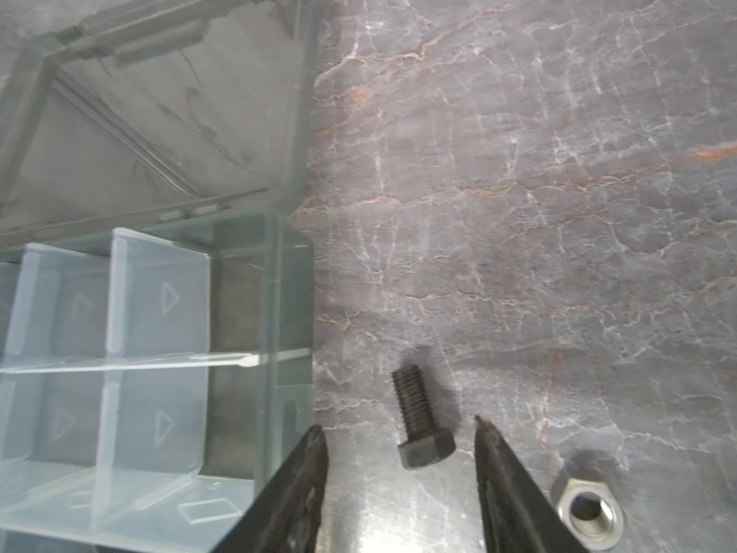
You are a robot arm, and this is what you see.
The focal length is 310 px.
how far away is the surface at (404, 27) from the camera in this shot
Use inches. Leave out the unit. 7.7
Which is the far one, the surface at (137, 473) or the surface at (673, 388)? surface at (137, 473)
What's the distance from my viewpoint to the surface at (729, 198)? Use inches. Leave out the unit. 4.9
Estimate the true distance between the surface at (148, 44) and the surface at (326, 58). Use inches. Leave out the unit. 6.6
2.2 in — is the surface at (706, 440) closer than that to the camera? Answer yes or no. no
